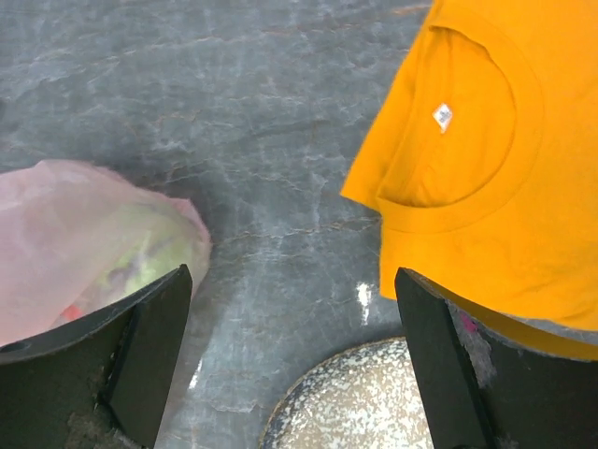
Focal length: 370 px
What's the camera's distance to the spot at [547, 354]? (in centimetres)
Around 6.2 cm

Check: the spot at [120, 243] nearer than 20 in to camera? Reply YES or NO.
YES

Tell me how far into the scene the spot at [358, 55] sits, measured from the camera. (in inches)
Around 12.0 in

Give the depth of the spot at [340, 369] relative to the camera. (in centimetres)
Around 29.7 cm

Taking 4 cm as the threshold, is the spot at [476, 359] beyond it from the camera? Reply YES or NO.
YES

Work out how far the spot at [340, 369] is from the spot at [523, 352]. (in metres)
Around 0.249 m

